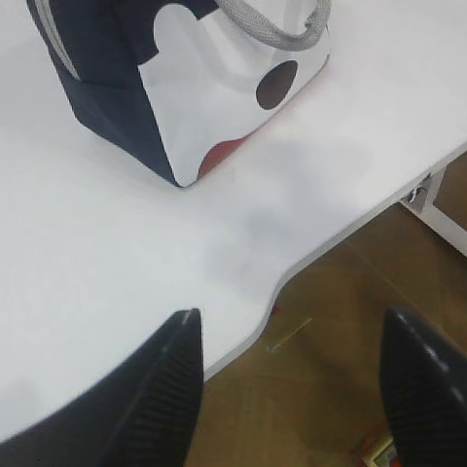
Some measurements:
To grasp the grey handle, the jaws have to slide left.
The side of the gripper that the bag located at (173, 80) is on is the left.
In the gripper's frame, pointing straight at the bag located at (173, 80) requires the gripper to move up.
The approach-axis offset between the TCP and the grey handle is 26cm.
